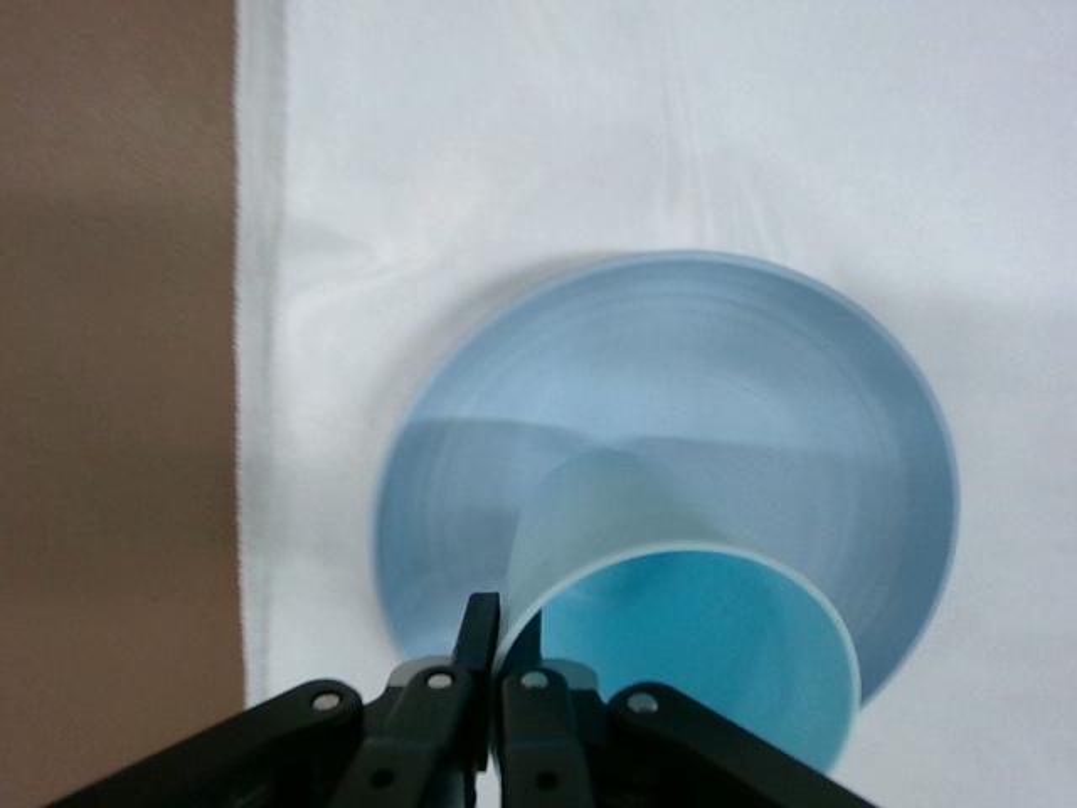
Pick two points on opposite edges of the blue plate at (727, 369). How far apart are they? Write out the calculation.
Physical span ≈ 19.8 cm
Edges: (397, 439), (957, 492)
Span in pixels = √((957 - 397)² + (492 - 439)²) = 563 px
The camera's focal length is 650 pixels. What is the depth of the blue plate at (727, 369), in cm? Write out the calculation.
Depth = focal length × physical span / span in pixels = 650 × 19.8 / 563 = 22.9 cm
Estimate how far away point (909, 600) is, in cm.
23.8
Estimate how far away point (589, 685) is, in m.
0.127
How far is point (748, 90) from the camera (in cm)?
20.3
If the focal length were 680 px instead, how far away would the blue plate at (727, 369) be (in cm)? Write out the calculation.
Depth = focal length × physical span / span in pixels = 680 × 19.8 / 563 = 23.9 cm
